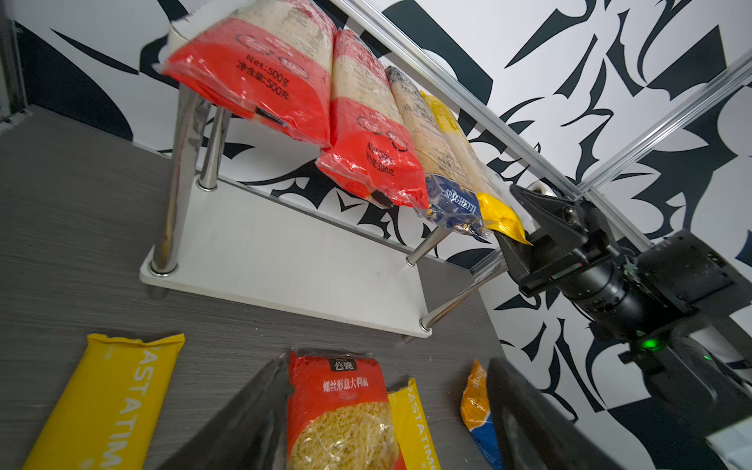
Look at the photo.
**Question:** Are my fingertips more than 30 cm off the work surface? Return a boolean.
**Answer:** True.

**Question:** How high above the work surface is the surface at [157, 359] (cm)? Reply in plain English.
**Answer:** Its height is 3 cm.

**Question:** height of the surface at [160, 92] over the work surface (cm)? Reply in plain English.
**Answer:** Its height is 11 cm.

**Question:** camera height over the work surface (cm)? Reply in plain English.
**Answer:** The camera is at 43 cm.

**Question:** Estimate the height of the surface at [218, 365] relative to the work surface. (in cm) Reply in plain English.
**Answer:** Its height is 0 cm.

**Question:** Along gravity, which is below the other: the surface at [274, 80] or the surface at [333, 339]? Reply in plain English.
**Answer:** The surface at [333, 339] is lower.

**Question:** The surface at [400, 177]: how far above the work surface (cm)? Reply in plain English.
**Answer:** It's 37 cm up.

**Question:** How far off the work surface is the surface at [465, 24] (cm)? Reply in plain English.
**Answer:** Its height is 49 cm.

